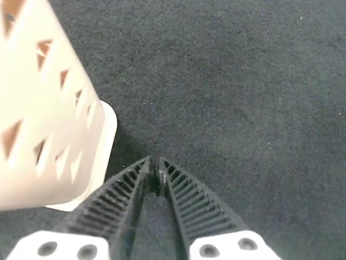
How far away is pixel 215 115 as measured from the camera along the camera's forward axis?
0.567 ft

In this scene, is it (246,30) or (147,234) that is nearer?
(147,234)

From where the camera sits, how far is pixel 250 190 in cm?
16.0

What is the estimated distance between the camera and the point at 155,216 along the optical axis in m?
0.150

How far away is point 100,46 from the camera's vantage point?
0.181 meters

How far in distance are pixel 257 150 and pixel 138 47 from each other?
11.5cm

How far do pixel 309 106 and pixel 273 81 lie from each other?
0.032 meters

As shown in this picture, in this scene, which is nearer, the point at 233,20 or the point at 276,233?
the point at 276,233

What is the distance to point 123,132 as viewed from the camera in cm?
16.4

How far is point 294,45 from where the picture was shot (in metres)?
0.195

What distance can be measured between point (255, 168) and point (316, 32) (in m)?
0.128

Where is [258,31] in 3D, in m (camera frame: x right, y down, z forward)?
(0.065, -0.079, 0.196)

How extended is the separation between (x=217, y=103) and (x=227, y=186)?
0.190ft

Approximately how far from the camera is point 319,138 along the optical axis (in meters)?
0.175

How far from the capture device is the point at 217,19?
0.196 meters

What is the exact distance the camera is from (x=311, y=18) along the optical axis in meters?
0.205

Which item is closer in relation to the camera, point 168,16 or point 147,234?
point 147,234

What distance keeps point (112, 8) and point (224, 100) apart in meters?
0.114

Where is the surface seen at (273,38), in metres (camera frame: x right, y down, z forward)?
(0.076, -0.073, 0.195)

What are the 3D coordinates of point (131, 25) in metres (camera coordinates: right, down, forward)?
(-0.035, -0.080, 0.188)

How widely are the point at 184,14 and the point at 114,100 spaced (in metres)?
0.091
